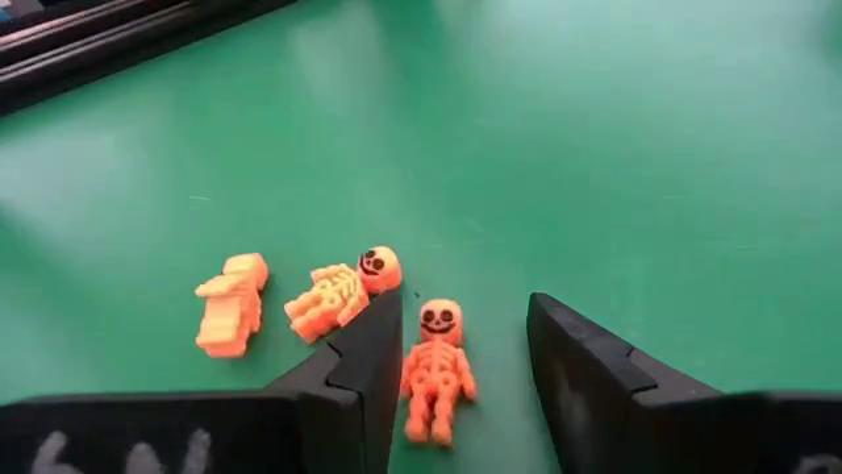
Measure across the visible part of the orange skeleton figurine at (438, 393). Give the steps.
Physical size ≈ 3.6 cm
Edge pixels: (428, 302), (445, 445)
Size in pixels = √((445 - 428)² + (445 - 302)²) = 144 px
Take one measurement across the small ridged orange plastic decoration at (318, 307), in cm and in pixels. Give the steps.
Physical size ≈ 2.3 cm
Edge pixels: (294, 330), (356, 273)
Size in pixels = √((356 - 294)² + (330 - 273)²) = 84 px
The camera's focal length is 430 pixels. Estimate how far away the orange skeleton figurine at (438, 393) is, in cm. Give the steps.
Distance from the camera = focal length · physical size / size in pixels = 430 · 3.6 / 144 = 10.8 cm
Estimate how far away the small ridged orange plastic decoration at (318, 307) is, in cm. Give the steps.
Distance from the camera = focal length · physical size / size in pixels = 430 · 2.3 / 84 = 11.8 cm
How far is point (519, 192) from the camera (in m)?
0.156
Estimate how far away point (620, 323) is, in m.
0.117
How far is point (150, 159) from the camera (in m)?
0.203
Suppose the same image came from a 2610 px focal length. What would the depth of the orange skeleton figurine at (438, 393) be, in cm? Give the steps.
Distance from the camera = focal length · physical size / size in pixels = 2610 · 3.6 / 144 = 65.2 cm
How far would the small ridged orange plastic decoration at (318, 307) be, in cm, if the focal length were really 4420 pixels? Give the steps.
Distance from the camera = focal length · physical size / size in pixels = 4420 · 2.3 / 84 = 121.0 cm
